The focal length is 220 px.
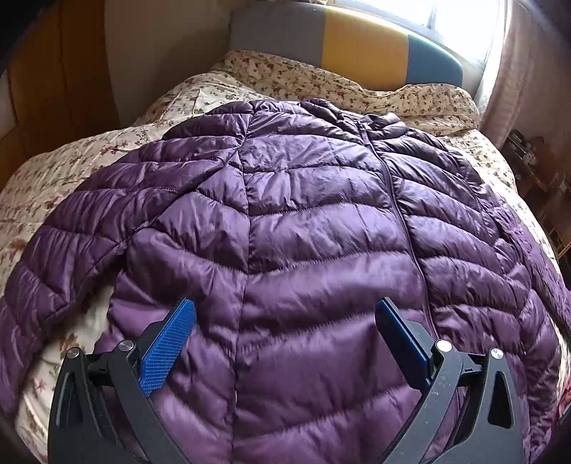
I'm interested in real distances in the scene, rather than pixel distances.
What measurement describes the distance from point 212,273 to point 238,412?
3.16 inches

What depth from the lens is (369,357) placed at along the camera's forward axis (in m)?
0.098

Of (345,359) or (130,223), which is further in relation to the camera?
(130,223)

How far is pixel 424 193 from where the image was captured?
0.206 meters

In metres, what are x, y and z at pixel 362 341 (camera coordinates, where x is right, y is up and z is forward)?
(0.042, -0.055, 0.104)

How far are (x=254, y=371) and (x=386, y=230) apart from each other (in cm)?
13.9

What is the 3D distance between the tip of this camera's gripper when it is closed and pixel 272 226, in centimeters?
5.1

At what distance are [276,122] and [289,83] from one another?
0.655 metres

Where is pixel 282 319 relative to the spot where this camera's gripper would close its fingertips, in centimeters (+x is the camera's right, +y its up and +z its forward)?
(-0.1, -0.8, -1.9)

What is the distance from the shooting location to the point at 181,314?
91 mm

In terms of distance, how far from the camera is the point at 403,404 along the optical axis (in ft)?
0.250

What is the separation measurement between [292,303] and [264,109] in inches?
9.54

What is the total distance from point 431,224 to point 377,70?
0.869m

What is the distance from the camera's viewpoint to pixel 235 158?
0.195m

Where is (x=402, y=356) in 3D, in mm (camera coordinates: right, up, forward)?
(50, -50, 74)

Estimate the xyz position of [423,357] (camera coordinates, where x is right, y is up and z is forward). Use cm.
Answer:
(5.1, -4.4, 6.1)

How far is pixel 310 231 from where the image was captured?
0.504ft

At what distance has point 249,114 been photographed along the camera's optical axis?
23.7 cm

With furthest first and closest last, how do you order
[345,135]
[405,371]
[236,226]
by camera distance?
[345,135], [236,226], [405,371]

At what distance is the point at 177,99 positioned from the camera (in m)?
0.431

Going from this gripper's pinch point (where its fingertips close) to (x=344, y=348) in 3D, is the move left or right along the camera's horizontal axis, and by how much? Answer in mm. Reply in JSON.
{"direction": "right", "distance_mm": 31}

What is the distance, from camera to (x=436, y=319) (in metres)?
0.129

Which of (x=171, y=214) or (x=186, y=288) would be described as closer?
(x=186, y=288)

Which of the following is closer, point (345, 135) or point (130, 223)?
point (130, 223)

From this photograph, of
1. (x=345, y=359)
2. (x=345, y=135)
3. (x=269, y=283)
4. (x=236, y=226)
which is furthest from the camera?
(x=345, y=135)

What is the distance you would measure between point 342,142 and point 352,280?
0.605 ft

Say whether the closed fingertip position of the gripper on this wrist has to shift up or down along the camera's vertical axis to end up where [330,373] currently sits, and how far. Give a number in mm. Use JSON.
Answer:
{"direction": "down", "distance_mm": 31}
